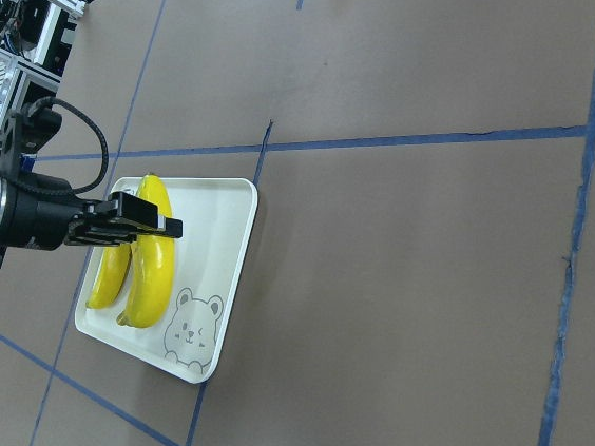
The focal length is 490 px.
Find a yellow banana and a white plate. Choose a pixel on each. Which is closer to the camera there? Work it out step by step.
Yellow banana: pixel (116, 258), depth ≈ 75.7 cm
White plate: pixel (214, 209), depth ≈ 68.0 cm
Depths: 68.0 < 75.7
Answer: white plate
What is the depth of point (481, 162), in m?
0.455
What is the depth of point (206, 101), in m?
0.769
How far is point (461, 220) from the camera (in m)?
0.452
